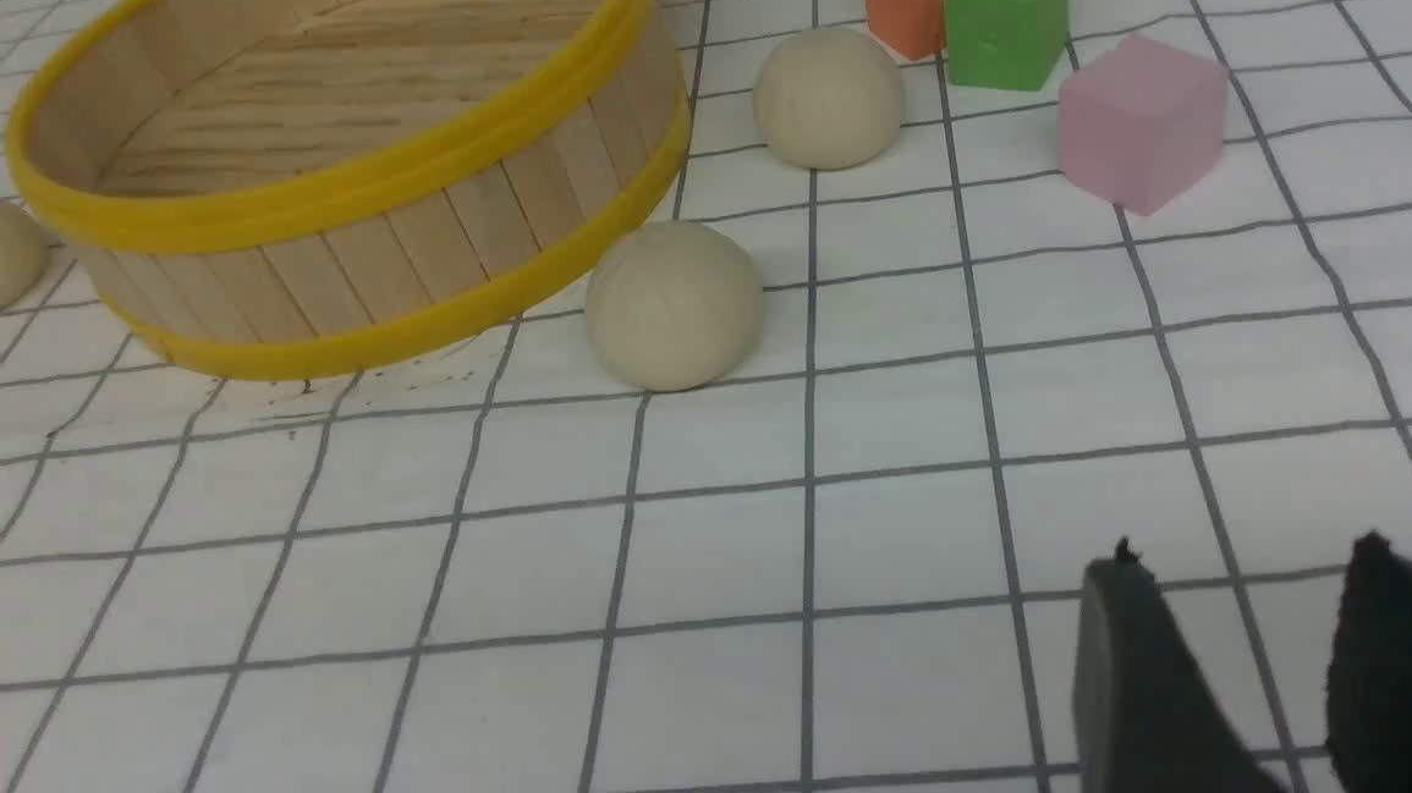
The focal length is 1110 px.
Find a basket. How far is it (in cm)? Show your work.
Pixel: (366, 231)
Edges: (57, 232), (666, 32)
Size in pixels = sqrt((666 - 57)^2 + (232 - 32)^2) = 641 px
Physical size: about 20.0 cm
Depth = focal length * physical size / size in pixels = 1110 * 20.0 / 641 = 34.6 cm
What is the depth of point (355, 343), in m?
0.34
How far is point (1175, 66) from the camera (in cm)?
31.6
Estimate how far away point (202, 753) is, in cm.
26.8
